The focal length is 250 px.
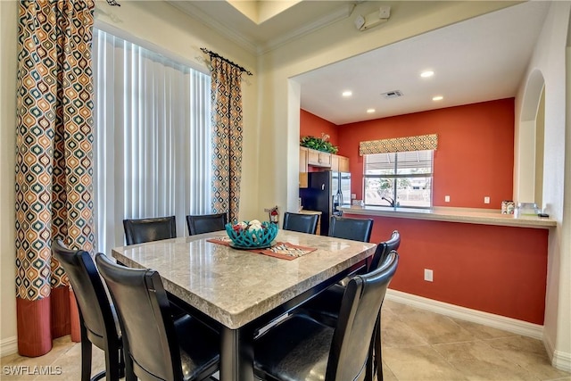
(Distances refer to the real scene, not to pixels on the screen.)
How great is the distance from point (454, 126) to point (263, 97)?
3865mm

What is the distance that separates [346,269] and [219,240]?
0.90 meters

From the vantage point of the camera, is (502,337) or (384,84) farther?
(384,84)

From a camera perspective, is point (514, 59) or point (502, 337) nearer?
point (502, 337)

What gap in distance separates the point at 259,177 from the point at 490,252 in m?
2.76

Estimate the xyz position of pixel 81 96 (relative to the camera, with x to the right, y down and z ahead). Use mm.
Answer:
(-1597, -734, 1973)

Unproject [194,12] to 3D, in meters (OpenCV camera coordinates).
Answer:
(-1.01, -1.96, 2.77)

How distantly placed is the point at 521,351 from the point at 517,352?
0.04m

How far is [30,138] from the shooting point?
5.76 feet

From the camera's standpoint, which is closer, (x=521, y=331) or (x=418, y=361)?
(x=418, y=361)

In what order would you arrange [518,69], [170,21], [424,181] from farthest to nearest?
[424,181]
[518,69]
[170,21]

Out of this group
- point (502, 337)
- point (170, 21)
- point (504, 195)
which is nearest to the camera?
point (502, 337)

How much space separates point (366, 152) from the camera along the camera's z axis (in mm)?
5941

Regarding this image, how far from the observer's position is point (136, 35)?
7.73ft

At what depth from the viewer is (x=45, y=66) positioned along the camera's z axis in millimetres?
1833

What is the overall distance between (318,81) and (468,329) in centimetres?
338

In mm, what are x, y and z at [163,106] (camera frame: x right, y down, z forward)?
(-1303, -897, 2693)

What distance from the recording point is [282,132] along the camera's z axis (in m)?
3.35

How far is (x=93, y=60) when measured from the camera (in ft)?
7.14

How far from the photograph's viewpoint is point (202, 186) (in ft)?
10.1

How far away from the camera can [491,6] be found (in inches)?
81.7

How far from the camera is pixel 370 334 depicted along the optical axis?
3.23ft

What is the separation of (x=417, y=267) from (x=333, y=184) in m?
1.84
